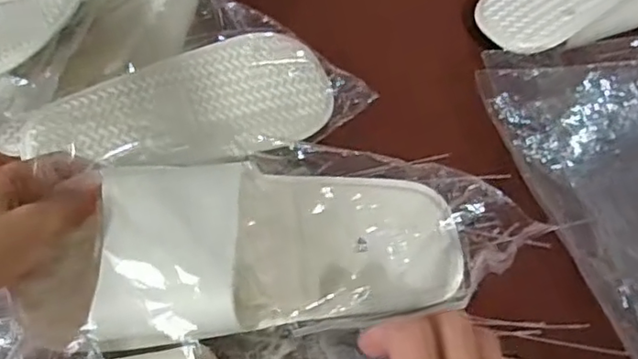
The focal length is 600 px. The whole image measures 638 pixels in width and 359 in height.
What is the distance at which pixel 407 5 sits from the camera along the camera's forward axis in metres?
0.577

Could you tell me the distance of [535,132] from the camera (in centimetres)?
44.7

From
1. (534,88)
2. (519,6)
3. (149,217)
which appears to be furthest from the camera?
(519,6)

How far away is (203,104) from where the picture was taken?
1.424 feet

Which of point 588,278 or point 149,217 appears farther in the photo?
point 588,278

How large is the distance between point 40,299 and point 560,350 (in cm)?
30.6

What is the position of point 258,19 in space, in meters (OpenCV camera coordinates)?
(-0.051, -0.134, 0.499)

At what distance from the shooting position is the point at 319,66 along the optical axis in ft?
1.594

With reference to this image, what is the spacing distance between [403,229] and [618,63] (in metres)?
0.256

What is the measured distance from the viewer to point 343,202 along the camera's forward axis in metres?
0.388

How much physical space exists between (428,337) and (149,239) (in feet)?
0.500

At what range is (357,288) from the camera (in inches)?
14.27

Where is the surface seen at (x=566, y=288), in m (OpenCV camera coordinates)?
(0.150, 0.067, 0.381)

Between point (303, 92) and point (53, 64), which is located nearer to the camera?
point (53, 64)

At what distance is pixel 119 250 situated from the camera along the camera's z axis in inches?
12.56

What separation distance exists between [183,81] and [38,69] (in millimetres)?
101

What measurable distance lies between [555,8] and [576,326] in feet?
0.905

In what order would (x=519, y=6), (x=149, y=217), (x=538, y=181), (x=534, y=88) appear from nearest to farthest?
(x=149, y=217)
(x=538, y=181)
(x=534, y=88)
(x=519, y=6)

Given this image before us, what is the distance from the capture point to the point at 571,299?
0.377m

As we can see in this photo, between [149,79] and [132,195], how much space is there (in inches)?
5.19

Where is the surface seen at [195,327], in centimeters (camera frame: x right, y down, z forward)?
(-6.1, 7.2, 29.1)

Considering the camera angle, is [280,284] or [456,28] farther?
[456,28]

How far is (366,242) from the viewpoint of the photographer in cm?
37.8
